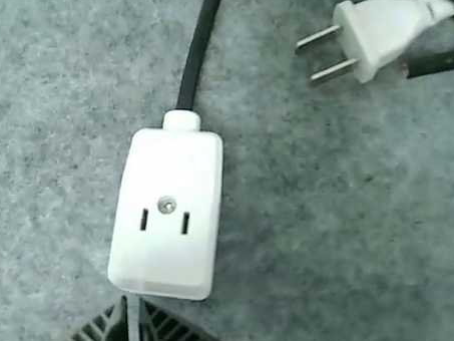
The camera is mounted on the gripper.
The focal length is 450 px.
Could a parallel gripper set to 7 cm close around the white outlet socket?
Yes.

Compute the real length of the white outlet socket. (in cm) No need to be exact.
Around 6 cm, longest side.

How much distance separates the camera from the loose white two-prong plug? (in cm) No need to be exact.
Roughly 13 cm from the viewpoint.

